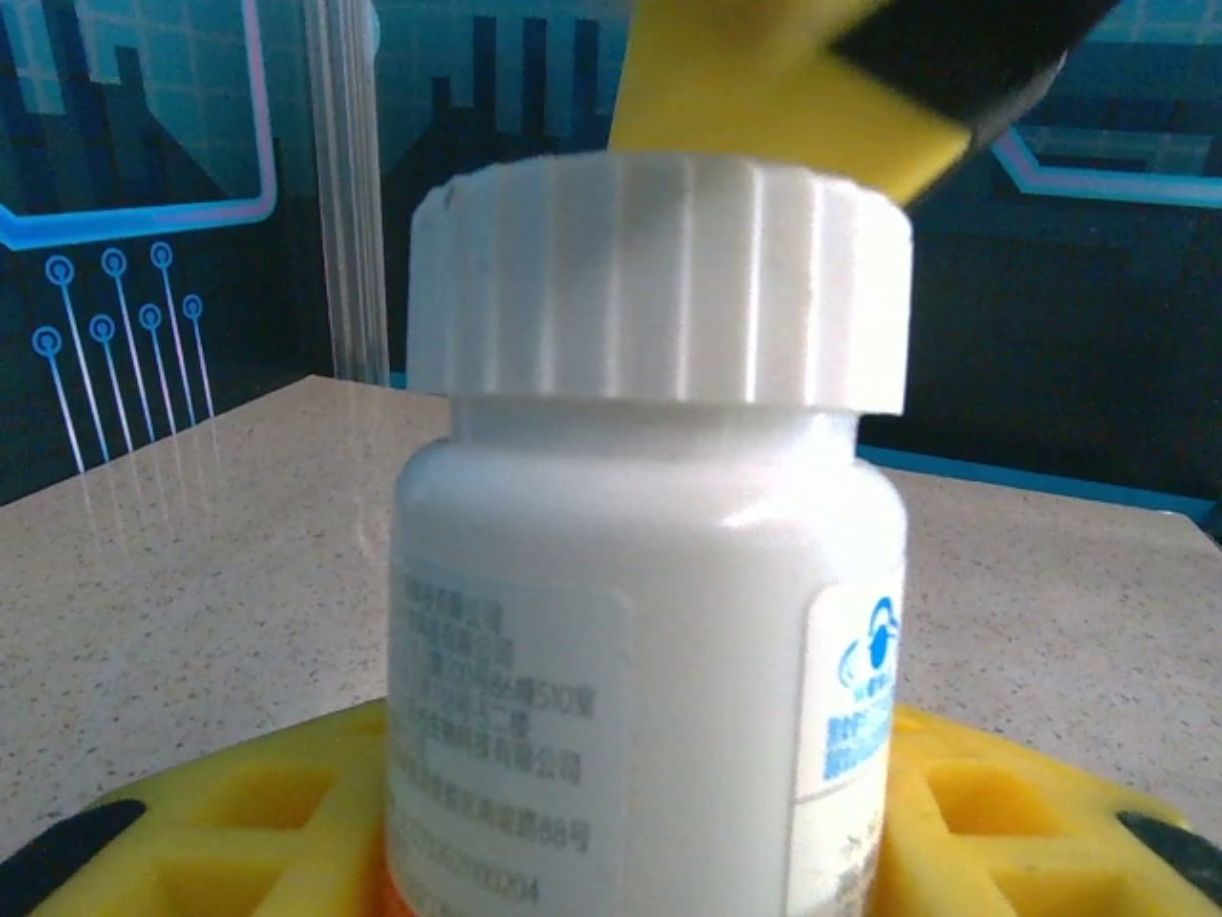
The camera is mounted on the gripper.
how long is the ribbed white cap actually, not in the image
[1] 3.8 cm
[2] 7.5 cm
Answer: 1
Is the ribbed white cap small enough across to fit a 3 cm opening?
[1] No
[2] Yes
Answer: 2
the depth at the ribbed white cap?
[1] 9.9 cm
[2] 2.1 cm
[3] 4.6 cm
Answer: 3
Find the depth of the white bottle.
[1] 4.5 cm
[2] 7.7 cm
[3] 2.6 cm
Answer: 1
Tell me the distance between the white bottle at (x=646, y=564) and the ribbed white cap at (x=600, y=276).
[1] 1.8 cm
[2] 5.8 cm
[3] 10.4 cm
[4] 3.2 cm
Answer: 1
